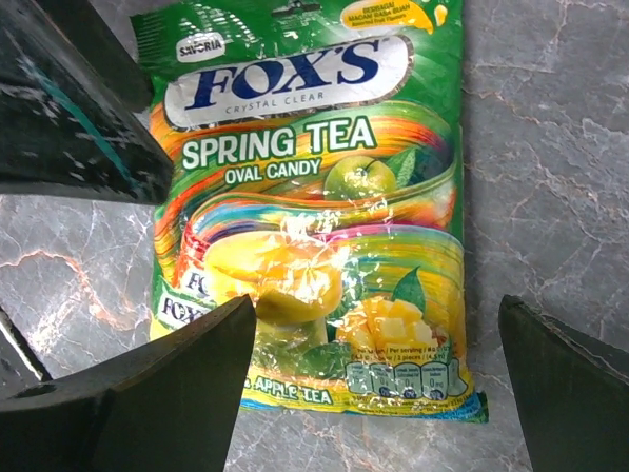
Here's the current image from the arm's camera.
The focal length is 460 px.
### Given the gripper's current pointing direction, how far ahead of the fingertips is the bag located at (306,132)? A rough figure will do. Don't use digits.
Forty-eight millimetres

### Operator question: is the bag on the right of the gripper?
No

